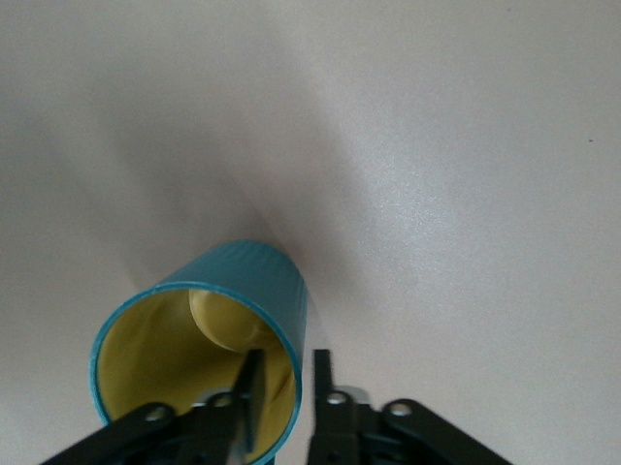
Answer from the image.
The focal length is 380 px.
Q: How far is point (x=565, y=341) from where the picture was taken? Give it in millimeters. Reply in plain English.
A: In camera coordinates, point (x=565, y=341) has a depth of 223 mm.
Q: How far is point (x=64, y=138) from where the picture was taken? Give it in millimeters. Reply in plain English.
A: In camera coordinates, point (x=64, y=138) has a depth of 217 mm.
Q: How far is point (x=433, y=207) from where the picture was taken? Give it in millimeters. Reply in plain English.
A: In camera coordinates, point (x=433, y=207) has a depth of 214 mm.
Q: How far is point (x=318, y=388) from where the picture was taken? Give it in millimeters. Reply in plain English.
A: In camera coordinates, point (x=318, y=388) has a depth of 126 mm.
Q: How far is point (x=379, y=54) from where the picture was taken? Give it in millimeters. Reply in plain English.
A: In camera coordinates, point (x=379, y=54) has a depth of 202 mm.
